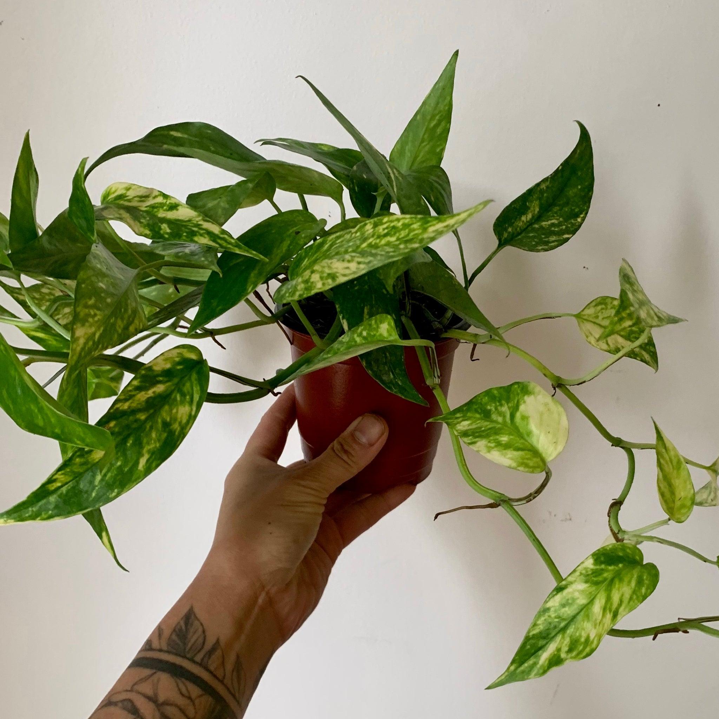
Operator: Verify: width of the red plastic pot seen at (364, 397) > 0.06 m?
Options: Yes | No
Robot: Yes
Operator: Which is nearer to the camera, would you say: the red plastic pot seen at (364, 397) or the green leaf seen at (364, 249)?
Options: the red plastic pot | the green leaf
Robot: the green leaf
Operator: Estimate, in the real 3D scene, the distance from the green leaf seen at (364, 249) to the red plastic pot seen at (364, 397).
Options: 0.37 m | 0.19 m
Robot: 0.19 m
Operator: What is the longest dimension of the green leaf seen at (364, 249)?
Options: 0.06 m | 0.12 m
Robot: 0.12 m
